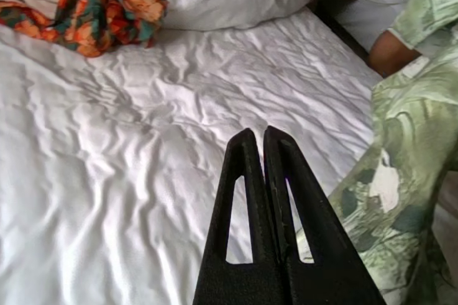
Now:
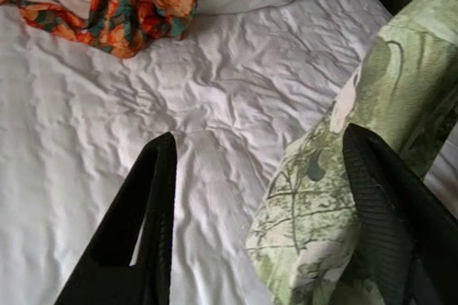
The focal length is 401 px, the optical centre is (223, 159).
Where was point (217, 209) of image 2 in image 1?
[184, 194]
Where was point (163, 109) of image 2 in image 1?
[128, 103]
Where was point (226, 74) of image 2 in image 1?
[193, 78]
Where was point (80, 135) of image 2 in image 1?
[37, 119]
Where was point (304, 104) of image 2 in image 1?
[272, 107]
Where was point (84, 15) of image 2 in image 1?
[51, 15]
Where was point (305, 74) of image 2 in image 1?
[271, 83]
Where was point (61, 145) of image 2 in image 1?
[15, 126]
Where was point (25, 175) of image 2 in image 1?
out of view
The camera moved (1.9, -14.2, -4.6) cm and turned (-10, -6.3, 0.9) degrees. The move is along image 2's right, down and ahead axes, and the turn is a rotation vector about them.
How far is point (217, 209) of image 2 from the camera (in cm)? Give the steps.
Same point in image 1: (184, 194)
Lens distortion: small
Without the rotation = (184, 194) rotated by (10, 6.3, -0.9) degrees = (228, 124)
Parallax in y = 124 − 209 = -85 px
Pixels from centre = 124 − 159 = -35 px
Depth = (focal length × move down − pixels from centre × move ahead) ÷ parallax = (401 × (-14.2) − (-35) × (-4.6)) ÷ (-85) = (-5694.2 − 161) ÷ (-85) = -5855.2 ÷ (-85) = 68.9 cm
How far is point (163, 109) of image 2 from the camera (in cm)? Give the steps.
Same point in image 1: (128, 103)
Lens distortion: small
Without the rotation = (128, 103) rotated by (10, 6.3, -0.9) degrees = (169, 32)
Parallax in y = 32 − 109 = -77 px
Pixels from centre = 32 − 159 = -127 px
Depth = (focal length × move down − pixels from centre × move ahead) ÷ parallax = (401 × (-14.2) − (-127) × (-4.6)) ÷ (-77) = (-5694.2 − 584.2) ÷ (-77) = -6278.4 ÷ (-77) = 81.5 cm
